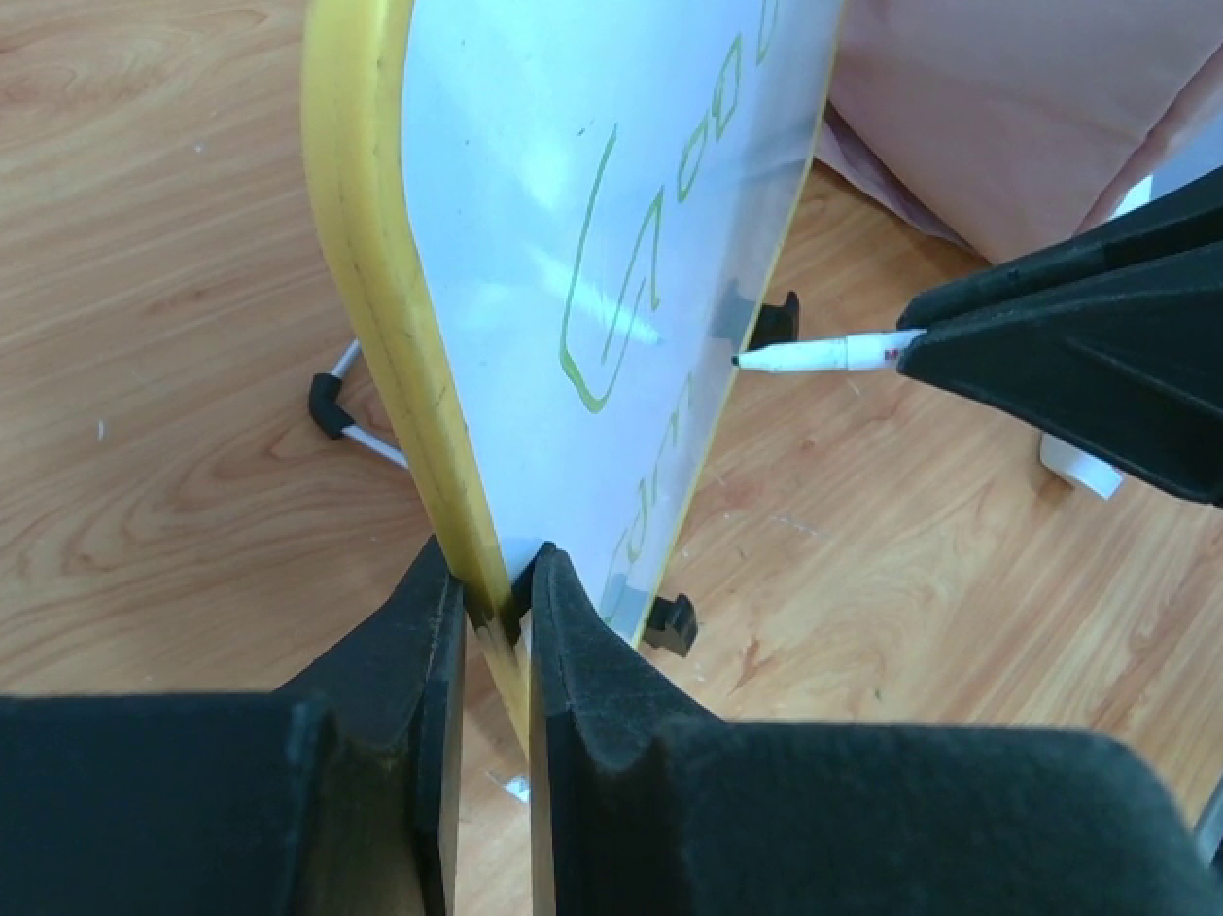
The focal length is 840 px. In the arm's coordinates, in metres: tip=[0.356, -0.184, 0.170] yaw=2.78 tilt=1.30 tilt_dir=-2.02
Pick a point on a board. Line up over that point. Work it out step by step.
Board: pixel (557, 129)
Where the gripper would land: (496, 562)
Gap right in the picture ≈ -0.016 m (measured parallel to the ground, though from here the point appears right of the landing spot)
Gap up in the picture ≈ 0.033 m
Picture right, in the arm's axes = (cos(yaw), sin(yaw)) = (cos(2.78), sin(2.78)) = (-0.935, 0.354)
Picture up, in the arm's axes = (-sin(yaw), cos(yaw)) = (-0.354, -0.935)
Move = gap right × picture right + gap up × picture up = -0.016 × (-0.935, 0.354) + 0.033 × (-0.354, -0.935) = (0.003, -0.037) m
Target = tip + move = (0.356, -0.184) + (0.003, -0.037) = (0.359, -0.221) m
Length of the move = √(0.003² + (-0.037)²) = 0.037 m
Lined up before moving (within 0.02 m)? 0.037 ≥ 0.02, so no
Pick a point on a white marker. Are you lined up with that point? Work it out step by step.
White marker: pixel (866, 351)
Where the gripper would land: (496, 562)
Gap right in the picture ≈ 0.108 m
Gap up in the picture ≈ 0.075 m
Picture right, in the arm's axes = (cos(yaw), sin(yaw)) = (cos(2.78), sin(2.78)) = (-0.935, 0.354)
Picture up, in the arm's axes = (-sin(yaw), cos(yaw)) = (-0.354, -0.935)
Move = gap right × picture right + gap up × picture up = 0.108 × (-0.935, 0.354) + 0.075 × (-0.354, -0.935) = (-0.128, -0.032) m
Target = tip + move = (0.356, -0.184) + (-0.128, -0.032) = (0.228, -0.216) m
Length of the move = √((-0.128)² + (-0.032)²) = 0.132 m
Lined up (within 0.02 m)? 0.132 ≥ 0.02, so no
